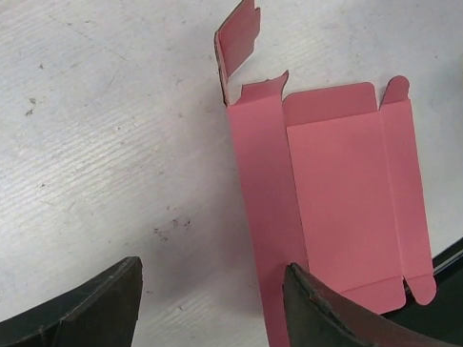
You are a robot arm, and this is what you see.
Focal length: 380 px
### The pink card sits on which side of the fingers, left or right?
right

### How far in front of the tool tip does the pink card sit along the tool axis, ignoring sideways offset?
about 10.8 cm

